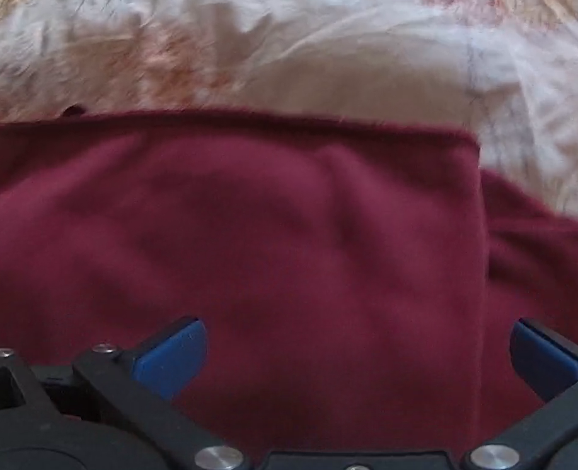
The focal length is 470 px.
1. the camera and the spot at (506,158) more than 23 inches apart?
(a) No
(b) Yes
a
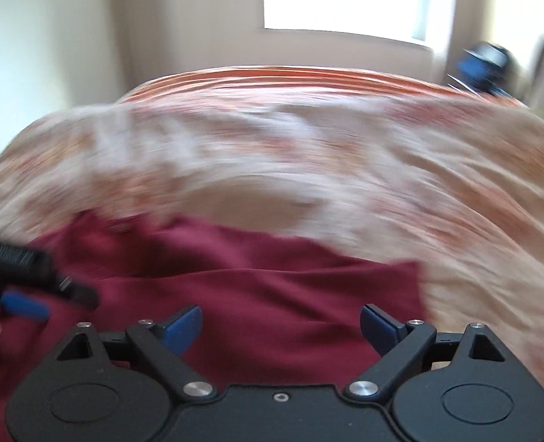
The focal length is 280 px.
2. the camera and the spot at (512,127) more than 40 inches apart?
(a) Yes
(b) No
b
